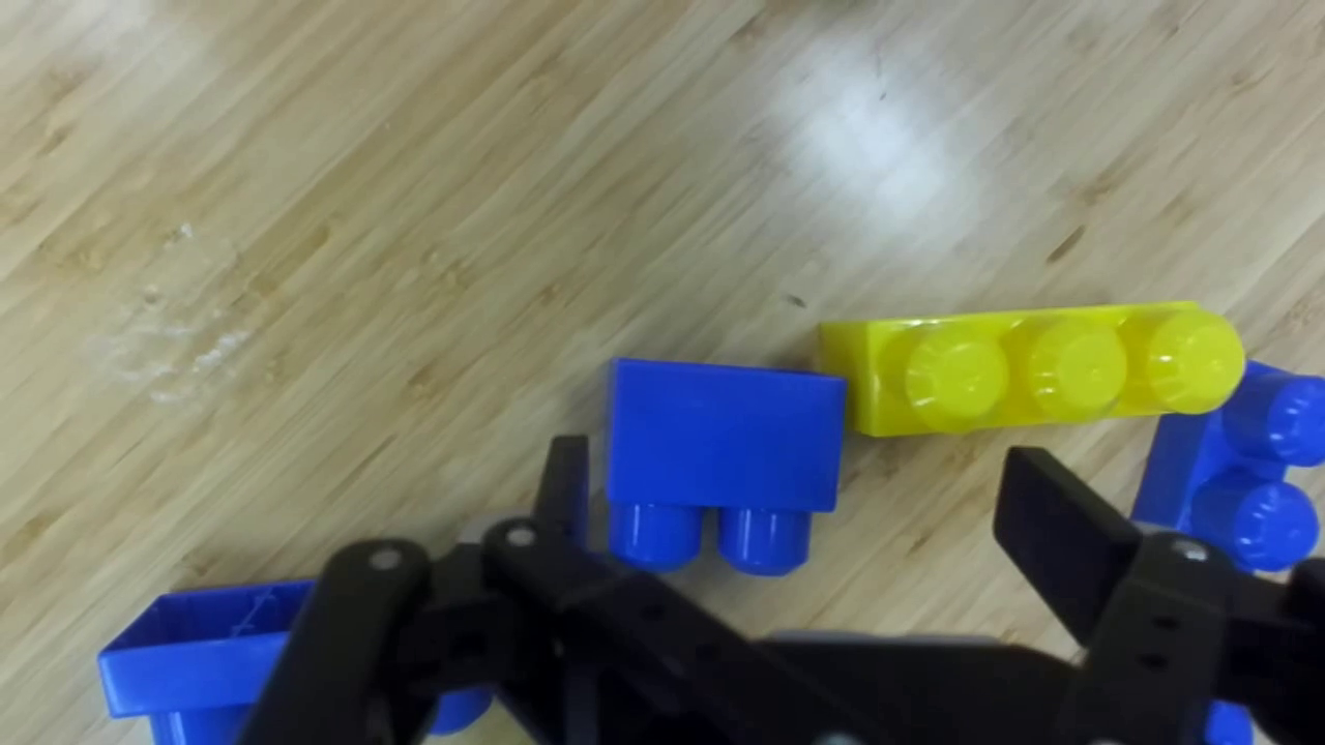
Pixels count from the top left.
1. Is the breadth of the squarish blue block smaller than 1 inch?
Options: No | Yes
No
2. Is the breadth of the three-stud yellow brick smaller than 2 inches?
Options: Yes | No
Yes
3. What distance is the squarish blue block from the camera at?
Options: 5.7 inches | 2.8 inches | 8.0 inches | 4.0 inches
8.0 inches
